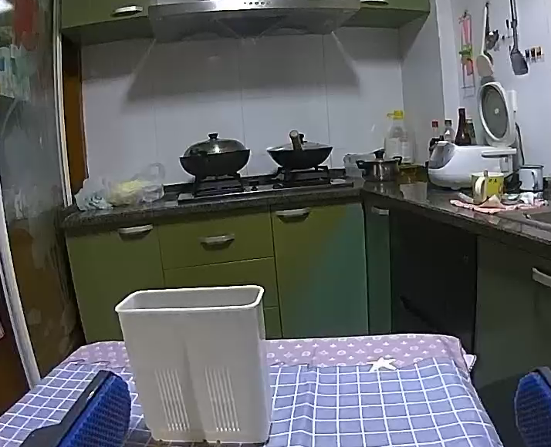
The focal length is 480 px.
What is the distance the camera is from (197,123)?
7.951 feet

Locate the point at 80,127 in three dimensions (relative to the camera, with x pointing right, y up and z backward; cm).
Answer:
(-101.4, 50.1, -228.9)

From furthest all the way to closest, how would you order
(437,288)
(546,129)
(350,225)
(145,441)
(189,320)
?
(350,225), (546,129), (437,288), (145,441), (189,320)

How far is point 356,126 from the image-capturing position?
2566mm

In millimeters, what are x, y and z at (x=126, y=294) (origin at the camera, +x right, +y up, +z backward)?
(-647, -297, -1965)

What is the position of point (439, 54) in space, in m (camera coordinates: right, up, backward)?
(0.790, 0.843, -2.136)

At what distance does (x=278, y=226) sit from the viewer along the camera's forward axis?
201.4 centimetres

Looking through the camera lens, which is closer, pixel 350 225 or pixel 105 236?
pixel 105 236

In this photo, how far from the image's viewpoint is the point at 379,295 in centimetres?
197.9

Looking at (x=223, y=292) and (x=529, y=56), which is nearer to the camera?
(x=223, y=292)

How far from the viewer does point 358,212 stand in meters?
2.057

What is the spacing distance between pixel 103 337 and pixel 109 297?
19.5cm

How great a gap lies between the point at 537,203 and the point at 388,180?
1029 millimetres

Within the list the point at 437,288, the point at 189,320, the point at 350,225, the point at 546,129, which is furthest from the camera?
the point at 350,225

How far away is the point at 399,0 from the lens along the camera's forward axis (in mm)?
2110

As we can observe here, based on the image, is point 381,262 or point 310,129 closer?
point 381,262

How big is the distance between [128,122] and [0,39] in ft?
3.443

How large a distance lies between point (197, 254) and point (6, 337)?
34.31 inches

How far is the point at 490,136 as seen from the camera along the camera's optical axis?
181.1 cm

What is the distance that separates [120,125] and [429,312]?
177.4cm

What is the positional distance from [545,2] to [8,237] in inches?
81.94

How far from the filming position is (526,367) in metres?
0.968

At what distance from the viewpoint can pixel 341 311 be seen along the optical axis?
2.143 meters
